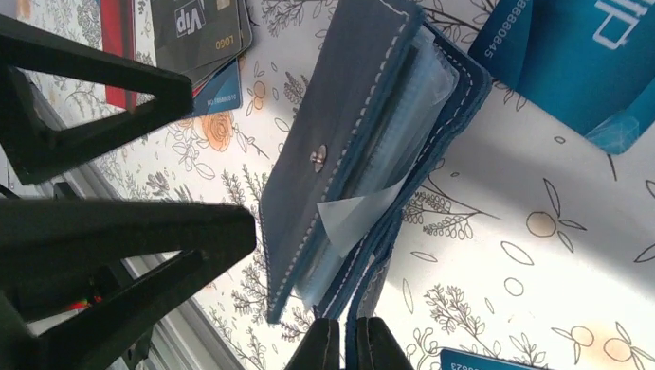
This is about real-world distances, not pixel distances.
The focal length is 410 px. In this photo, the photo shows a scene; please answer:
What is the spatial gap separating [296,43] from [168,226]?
0.112 metres

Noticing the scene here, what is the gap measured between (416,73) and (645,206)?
0.070m

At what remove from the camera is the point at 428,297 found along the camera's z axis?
0.491 ft

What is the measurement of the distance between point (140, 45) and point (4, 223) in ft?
0.769

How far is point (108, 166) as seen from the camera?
0.344 meters

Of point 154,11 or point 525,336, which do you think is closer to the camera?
point 525,336

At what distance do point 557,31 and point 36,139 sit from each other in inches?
7.27

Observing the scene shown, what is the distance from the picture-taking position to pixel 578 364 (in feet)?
0.383

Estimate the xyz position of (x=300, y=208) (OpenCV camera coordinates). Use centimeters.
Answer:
(-0.8, 0.7, 12.5)

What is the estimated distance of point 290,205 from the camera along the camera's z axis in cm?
13.6

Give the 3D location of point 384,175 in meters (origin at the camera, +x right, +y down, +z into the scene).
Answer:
(0.015, -0.002, 0.106)

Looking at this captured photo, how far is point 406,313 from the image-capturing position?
0.158 meters

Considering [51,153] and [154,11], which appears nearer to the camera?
[51,153]

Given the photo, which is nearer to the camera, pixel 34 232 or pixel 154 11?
pixel 34 232

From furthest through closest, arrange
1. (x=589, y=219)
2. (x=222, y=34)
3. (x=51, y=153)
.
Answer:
(x=222, y=34) > (x=51, y=153) > (x=589, y=219)

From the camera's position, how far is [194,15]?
0.225m

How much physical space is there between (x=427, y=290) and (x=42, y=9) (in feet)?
1.486

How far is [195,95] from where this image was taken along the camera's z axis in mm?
235

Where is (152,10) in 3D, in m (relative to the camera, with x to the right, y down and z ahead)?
(-0.109, -0.108, 0.258)

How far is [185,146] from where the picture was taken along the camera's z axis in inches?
10.05

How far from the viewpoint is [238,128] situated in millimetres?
216

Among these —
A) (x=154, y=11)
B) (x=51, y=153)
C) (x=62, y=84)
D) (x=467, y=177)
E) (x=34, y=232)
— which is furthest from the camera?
(x=62, y=84)

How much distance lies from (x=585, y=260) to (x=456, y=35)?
0.260ft
